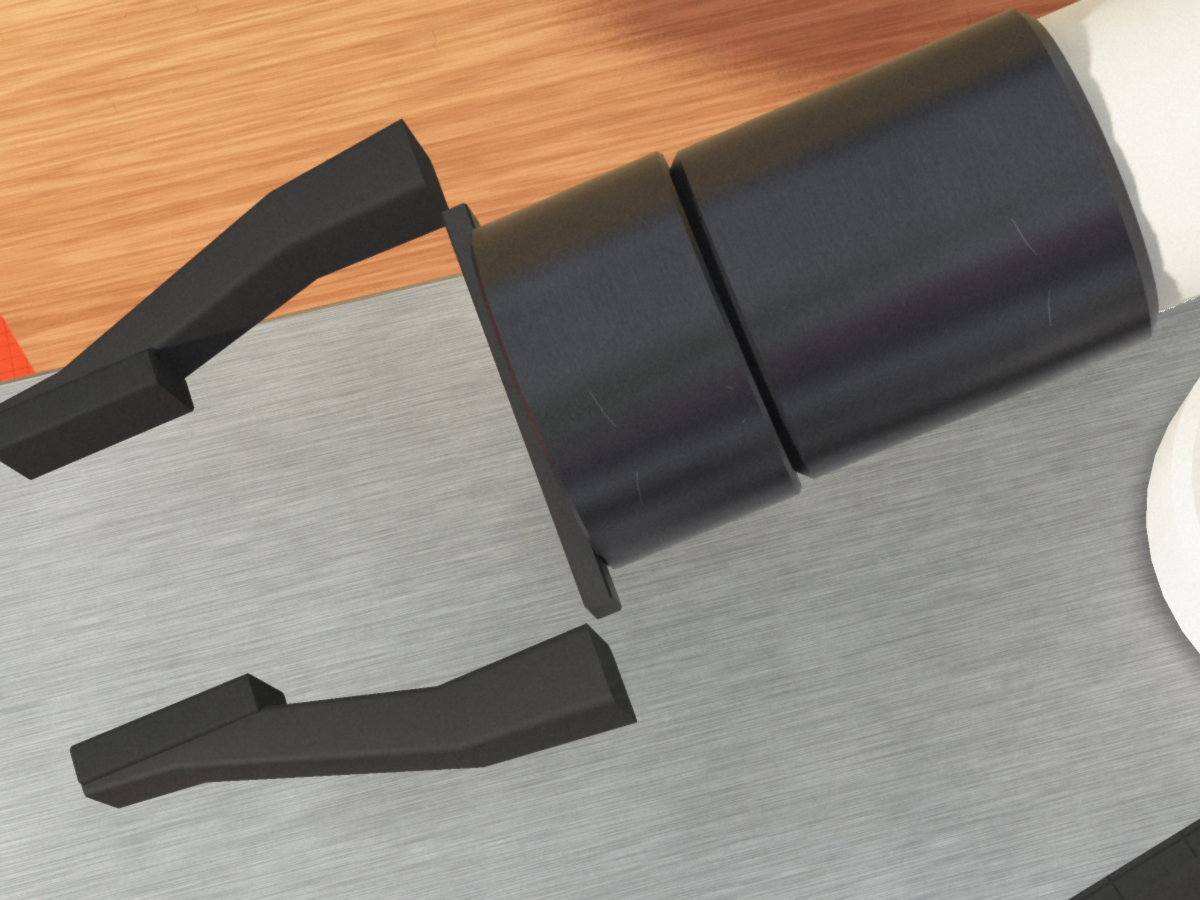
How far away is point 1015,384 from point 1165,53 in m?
0.07

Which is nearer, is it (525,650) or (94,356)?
(525,650)

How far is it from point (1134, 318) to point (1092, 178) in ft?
0.10

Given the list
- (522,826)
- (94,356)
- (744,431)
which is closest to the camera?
(744,431)

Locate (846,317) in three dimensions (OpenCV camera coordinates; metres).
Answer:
(0.047, -0.025, 0.443)

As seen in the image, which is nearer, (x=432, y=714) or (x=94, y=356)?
(x=432, y=714)

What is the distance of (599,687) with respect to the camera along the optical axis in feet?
1.48

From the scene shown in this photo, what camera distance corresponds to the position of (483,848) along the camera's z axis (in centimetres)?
56.8

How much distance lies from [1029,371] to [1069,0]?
0.60 metres

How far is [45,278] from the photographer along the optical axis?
1.01 m

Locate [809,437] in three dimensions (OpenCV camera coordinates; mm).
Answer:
(41, -2, 456)

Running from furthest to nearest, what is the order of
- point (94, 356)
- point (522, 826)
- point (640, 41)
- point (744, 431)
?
1. point (640, 41)
2. point (522, 826)
3. point (94, 356)
4. point (744, 431)

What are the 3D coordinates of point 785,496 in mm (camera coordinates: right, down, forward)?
(37, 9, 472)

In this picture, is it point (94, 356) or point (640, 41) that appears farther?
point (640, 41)

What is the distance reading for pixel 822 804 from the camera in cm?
57.2

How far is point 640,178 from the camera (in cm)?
46.1

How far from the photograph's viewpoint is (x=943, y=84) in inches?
17.70

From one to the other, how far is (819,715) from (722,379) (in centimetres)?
16.0

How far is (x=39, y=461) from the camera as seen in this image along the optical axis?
50.8 cm

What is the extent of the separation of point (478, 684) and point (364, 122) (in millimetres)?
533

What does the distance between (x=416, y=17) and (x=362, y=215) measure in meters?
0.41

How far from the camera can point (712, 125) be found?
103.8 centimetres

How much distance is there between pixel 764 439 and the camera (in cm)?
45.1
